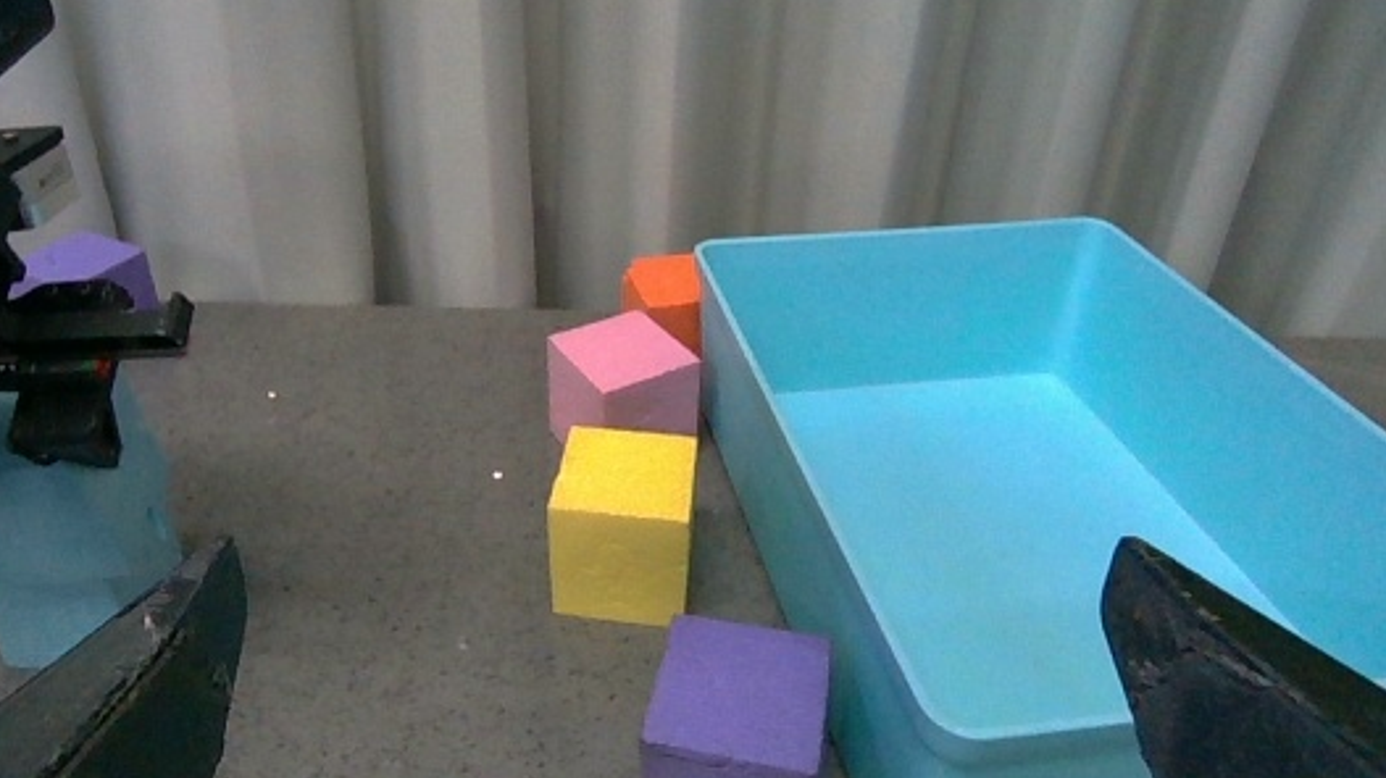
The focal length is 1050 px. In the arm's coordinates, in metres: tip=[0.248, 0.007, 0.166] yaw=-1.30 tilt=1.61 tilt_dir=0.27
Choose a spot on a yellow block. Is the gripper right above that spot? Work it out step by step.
Yellow block: pixel (621, 508)
Going straight down, the gripper lands: below the image
Error right in the image ≈ 0.008 m
Error up in the image ≈ 0.267 m
Image right, in the arm's axes = (cos(yaw), sin(yaw)) = (cos(-1.30), sin(-1.30)) = (0.267, -0.964)
Image up, in the arm's axes = (-sin(yaw), cos(yaw)) = (0.964, 0.267)
Move = error right × image right + error up × image up = 0.008 × (0.267, -0.964) + 0.267 × (0.964, 0.267) = (0.260, 0.064) m
Target = tip + move = (0.248, 0.007) + (0.260, 0.064) = (0.508, 0.071) m
Distance to move = √(0.260² + 0.064²) = 0.268 m
Lined up (within 0.02 m)? 0.268 ≥ 0.02, so no
